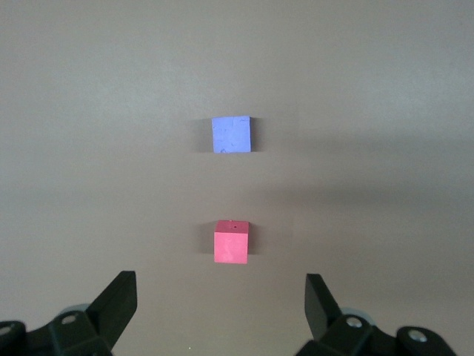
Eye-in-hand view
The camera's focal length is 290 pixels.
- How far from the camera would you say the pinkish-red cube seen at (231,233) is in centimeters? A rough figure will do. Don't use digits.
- fifty-one centimetres
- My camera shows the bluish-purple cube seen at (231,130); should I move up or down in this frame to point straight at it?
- up
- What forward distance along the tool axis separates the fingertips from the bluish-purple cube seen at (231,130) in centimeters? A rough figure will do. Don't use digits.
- thirty-two centimetres
